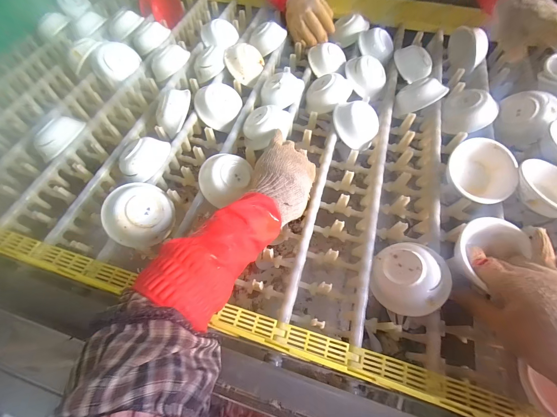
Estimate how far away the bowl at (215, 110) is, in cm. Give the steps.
Edge pixels: (195, 93), (237, 115)
Physical size ~ 10.8 cm
Apparent size = sqrt((237 - 195)**2 + (115 - 93)**2) = 47 px
Focal length ~ 250 px
Depth = focal length * physical size / apparent size = 250 * 10.8 / 47 = 57.4 cm
